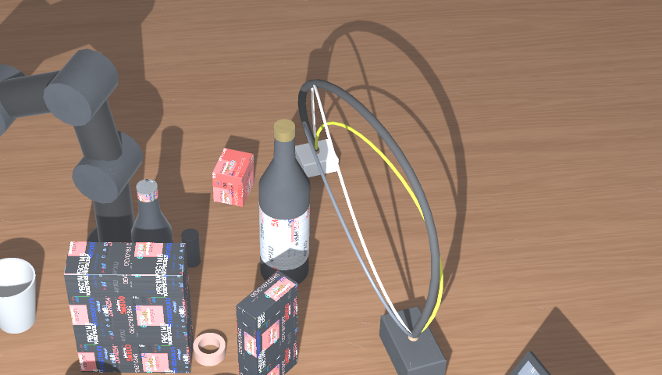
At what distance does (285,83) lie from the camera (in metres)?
2.360

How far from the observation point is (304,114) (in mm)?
2115

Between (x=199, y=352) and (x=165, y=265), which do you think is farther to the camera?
(x=199, y=352)

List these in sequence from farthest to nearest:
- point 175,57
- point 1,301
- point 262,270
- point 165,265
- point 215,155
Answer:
point 175,57 → point 215,155 → point 262,270 → point 1,301 → point 165,265

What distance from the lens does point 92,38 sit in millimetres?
2442

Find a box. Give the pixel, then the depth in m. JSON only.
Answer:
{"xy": [130, 306], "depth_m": 1.781}

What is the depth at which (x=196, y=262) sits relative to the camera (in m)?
2.027

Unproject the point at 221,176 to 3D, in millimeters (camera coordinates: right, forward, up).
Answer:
(-177, 2095, 18)

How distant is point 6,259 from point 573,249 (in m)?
0.886

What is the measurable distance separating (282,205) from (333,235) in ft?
0.748

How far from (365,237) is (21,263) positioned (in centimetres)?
54.4

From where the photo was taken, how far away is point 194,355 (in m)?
1.898

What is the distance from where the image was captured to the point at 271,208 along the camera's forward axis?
1.895 meters

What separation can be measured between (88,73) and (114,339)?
376 millimetres

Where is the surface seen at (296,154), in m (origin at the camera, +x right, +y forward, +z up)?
(-0.059, 2.192, 0.056)

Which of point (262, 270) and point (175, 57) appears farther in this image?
point (175, 57)

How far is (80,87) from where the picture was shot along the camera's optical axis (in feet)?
5.807

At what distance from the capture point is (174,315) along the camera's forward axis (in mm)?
1794
